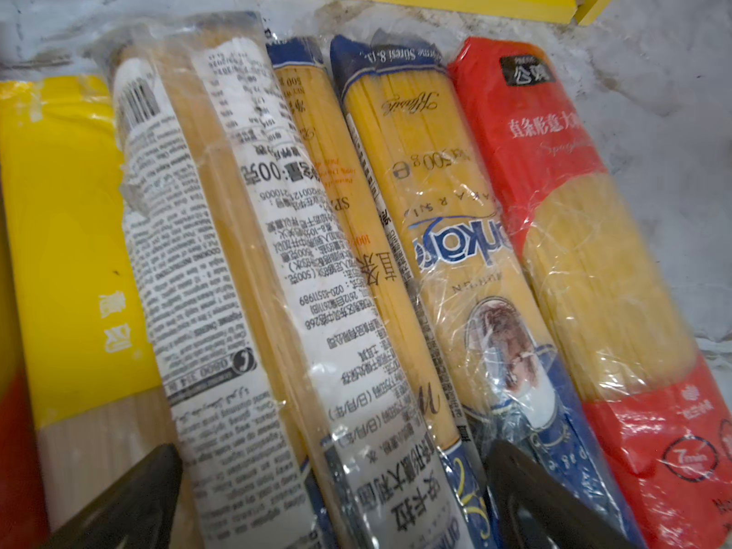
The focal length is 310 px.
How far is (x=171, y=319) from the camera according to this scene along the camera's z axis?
0.092 m

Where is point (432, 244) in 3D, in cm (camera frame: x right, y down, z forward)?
(3.2, -1.3, 15.8)

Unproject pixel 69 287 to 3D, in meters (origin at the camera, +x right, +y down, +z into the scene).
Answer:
(-0.115, 0.005, 0.108)

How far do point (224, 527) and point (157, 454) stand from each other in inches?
1.10

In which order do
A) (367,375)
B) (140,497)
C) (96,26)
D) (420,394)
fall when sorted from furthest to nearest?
1. (96,26)
2. (420,394)
3. (367,375)
4. (140,497)

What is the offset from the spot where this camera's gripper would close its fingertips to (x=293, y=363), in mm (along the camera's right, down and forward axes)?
(-13, -29, 4)

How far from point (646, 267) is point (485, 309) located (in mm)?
106

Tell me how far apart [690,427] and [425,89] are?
20.9 centimetres

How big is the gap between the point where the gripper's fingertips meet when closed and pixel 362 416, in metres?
0.017

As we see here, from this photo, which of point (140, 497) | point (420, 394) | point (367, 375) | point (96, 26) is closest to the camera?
point (140, 497)

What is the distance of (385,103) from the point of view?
0.584ft

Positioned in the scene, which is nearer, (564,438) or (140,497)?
(140,497)

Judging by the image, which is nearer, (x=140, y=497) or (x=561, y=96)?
(x=140, y=497)

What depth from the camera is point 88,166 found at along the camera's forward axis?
0.125 meters

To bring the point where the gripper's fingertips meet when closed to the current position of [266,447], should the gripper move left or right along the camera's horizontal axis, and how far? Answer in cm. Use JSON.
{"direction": "left", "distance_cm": 2.0}

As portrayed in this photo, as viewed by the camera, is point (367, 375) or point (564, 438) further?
point (564, 438)

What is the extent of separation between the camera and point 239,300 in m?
0.096

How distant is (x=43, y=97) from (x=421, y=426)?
209 mm

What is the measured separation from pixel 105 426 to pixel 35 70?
0.628ft

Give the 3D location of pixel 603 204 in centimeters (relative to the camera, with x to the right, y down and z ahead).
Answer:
(13.5, -3.7, 19.3)

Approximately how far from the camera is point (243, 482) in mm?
84

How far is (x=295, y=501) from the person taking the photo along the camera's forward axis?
85mm

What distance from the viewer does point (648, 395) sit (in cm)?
16.3

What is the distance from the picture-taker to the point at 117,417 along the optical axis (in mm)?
98

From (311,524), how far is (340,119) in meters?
0.168

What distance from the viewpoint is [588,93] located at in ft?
0.906

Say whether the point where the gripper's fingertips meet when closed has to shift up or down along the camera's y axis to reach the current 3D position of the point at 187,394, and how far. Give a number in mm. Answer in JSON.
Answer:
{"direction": "up", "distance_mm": 21}
